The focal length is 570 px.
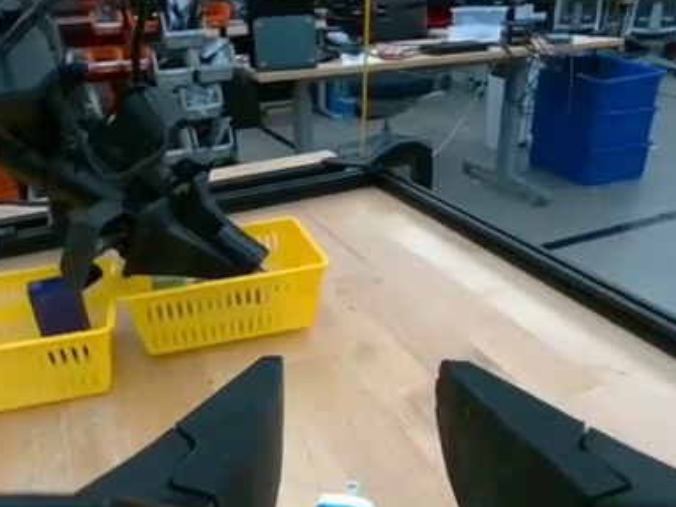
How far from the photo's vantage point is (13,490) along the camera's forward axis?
0.986 feet

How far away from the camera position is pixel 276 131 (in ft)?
12.386

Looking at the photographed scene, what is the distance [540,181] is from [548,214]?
0.486 metres

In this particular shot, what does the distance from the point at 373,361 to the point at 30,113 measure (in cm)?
28.3

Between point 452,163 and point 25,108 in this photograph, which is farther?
point 452,163

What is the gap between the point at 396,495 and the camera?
0.983ft

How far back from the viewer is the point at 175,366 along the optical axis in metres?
0.402

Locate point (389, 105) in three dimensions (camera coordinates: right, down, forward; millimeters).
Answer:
(269, -795, 3132)

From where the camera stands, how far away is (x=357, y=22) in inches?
109.85

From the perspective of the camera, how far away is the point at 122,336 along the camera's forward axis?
1.434 feet

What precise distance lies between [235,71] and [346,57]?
0.479 metres

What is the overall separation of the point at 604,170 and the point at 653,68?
0.541 meters

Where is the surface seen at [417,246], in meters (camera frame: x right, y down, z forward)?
(0.079, -0.007, 0.581)

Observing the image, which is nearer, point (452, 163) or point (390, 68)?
point (390, 68)

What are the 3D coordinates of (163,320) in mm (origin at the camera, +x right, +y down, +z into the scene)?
(-125, 48, 399)

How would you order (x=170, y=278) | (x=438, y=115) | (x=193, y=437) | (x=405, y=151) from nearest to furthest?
1. (x=193, y=437)
2. (x=170, y=278)
3. (x=405, y=151)
4. (x=438, y=115)

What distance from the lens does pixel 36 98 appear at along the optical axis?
0.352 metres

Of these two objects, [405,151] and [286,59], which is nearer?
[405,151]

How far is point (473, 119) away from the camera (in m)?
3.833

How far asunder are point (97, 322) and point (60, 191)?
0.108 meters

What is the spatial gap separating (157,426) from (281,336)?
0.397 feet

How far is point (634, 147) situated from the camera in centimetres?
311.6

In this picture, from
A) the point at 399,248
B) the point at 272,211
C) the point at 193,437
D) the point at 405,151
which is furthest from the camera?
the point at 405,151
